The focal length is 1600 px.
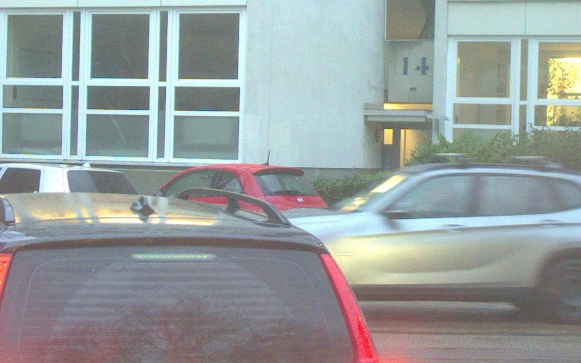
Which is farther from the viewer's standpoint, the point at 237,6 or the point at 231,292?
the point at 237,6

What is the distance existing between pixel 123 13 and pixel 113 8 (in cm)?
27

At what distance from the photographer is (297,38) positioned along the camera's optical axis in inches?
1198

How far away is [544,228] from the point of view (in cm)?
1535

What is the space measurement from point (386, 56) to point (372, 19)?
47.8 inches

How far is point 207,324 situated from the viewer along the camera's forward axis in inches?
202

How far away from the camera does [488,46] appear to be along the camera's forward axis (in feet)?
123

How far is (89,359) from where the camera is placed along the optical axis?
5.01m

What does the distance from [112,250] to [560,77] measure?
3573cm

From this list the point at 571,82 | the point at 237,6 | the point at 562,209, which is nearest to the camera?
the point at 562,209

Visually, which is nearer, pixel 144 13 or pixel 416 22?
pixel 144 13

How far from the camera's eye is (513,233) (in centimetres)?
1529

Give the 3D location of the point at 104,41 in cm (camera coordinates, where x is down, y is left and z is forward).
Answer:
(-266, 355, 3059)

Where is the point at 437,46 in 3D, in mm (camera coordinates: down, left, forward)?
(-3031, -3317, 36243)

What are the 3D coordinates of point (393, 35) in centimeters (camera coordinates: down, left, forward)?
(-327, -231, 3621)

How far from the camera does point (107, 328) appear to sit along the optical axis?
4.96 m

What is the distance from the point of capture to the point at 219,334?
5.18 metres

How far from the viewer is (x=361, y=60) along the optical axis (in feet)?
112

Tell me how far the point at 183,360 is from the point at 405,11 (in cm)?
3559

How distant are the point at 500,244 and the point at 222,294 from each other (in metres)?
10.4

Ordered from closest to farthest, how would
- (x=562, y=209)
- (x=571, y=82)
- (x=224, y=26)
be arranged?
(x=562, y=209) < (x=224, y=26) < (x=571, y=82)

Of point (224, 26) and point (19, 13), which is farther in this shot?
point (224, 26)

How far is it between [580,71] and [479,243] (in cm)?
2500
